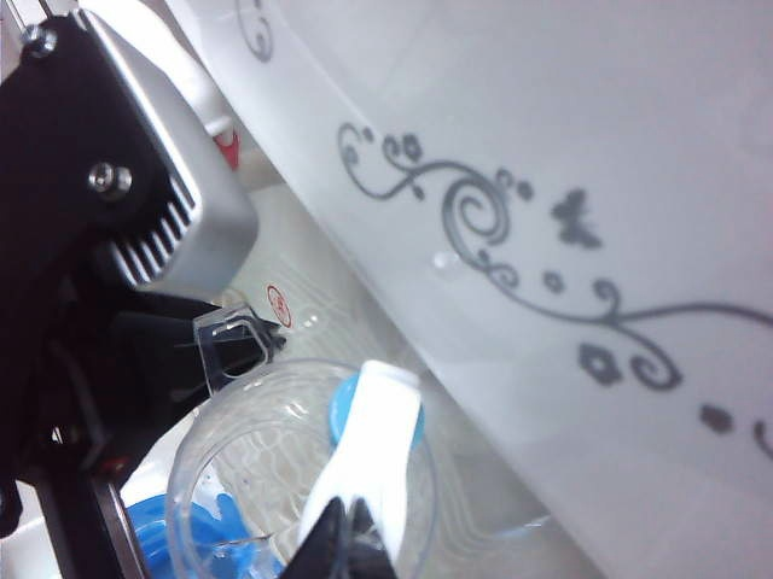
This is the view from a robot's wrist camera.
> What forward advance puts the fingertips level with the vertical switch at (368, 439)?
23 mm
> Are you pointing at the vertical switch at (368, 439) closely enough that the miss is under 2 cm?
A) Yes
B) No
A)
